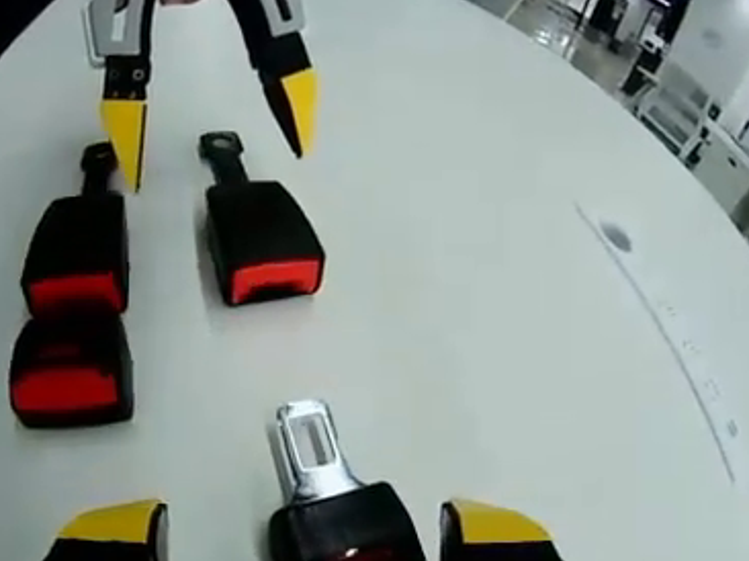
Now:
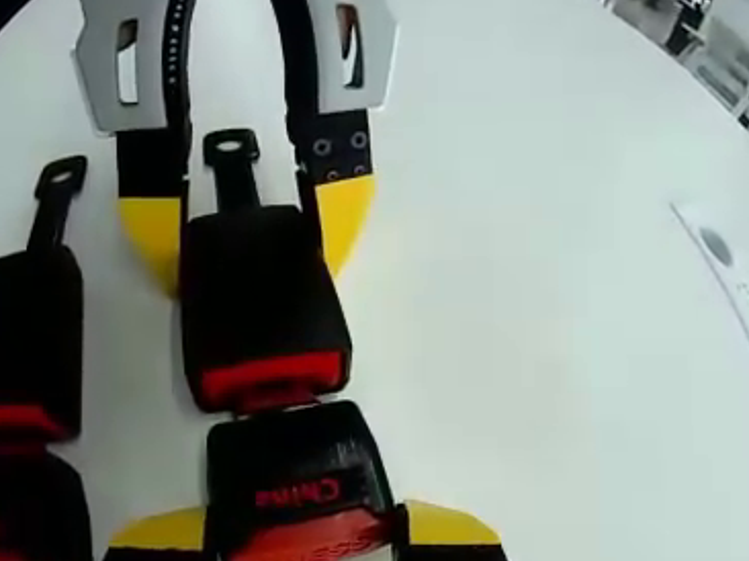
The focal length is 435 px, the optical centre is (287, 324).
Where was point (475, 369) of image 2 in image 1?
[403, 284]
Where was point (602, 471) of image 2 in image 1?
[507, 358]
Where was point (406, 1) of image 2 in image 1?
[363, 37]
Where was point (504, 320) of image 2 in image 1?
[424, 257]
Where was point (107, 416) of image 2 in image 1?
[147, 302]
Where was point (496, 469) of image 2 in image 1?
[422, 344]
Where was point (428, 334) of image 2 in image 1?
[369, 261]
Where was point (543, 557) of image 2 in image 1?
[466, 407]
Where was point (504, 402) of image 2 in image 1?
[425, 305]
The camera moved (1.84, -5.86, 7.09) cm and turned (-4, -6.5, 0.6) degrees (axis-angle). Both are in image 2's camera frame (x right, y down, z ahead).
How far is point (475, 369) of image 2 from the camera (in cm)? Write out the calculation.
In image 1: (403, 284)
Lens distortion: too large to triangulate
Estimated depth ≈ 16.1 cm
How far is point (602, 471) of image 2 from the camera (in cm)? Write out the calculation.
In image 1: (507, 358)
Lens distortion: too large to triangulate
Estimated depth ≈ 13.8 cm
